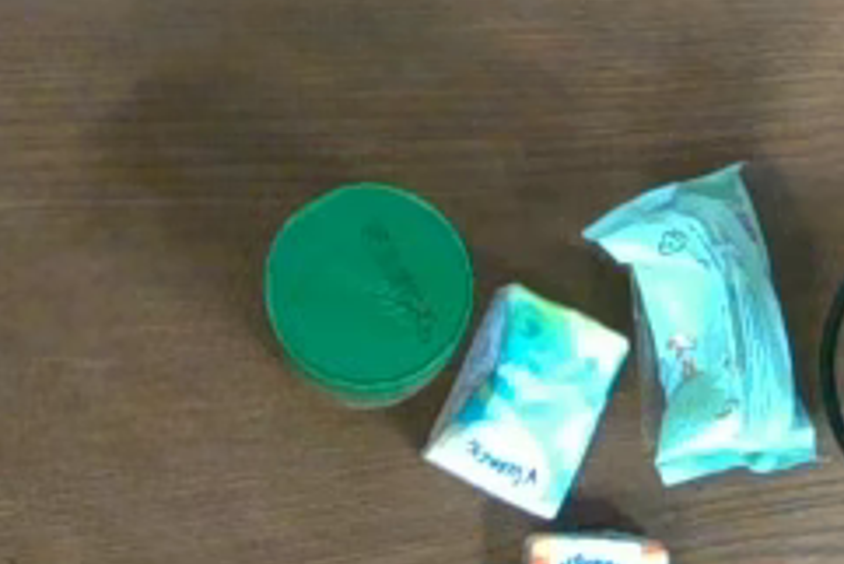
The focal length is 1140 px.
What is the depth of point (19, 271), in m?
0.420
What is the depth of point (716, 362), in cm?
41.3
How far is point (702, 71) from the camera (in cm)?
48.7
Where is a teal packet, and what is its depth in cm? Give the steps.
Location: (681, 232)
Edge pixels: (660, 191), (746, 469)
Apparent size = √((746 − 660)² + (469 − 191)²) = 291 px
Actual size ≈ 11.0 cm
Distance = focal length × actual size ÷ apparent size = 1140 × 11.0 ÷ 291 = 43.1 cm
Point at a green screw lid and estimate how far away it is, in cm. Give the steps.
Location: (369, 278)
Edge pixels: (294, 217), (442, 365)
Apparent size = √((442 − 294)² + (365 − 217)²) = 209 px
Actual size ≈ 6.6 cm
Distance = focal length × actual size ÷ apparent size = 1140 × 6.6 ÷ 209 = 36.0 cm
